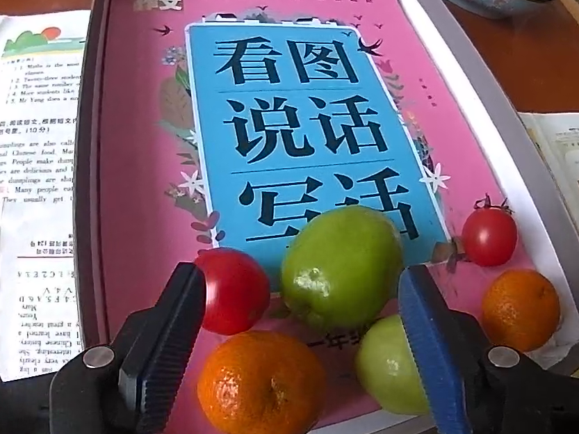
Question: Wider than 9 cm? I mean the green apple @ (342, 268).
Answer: No

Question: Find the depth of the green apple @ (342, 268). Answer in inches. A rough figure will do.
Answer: It's 6 in away.

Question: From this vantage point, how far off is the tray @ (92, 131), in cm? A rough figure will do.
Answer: 18 cm from the camera.

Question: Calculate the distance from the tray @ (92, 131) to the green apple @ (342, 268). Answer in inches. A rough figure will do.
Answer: About 5 in.

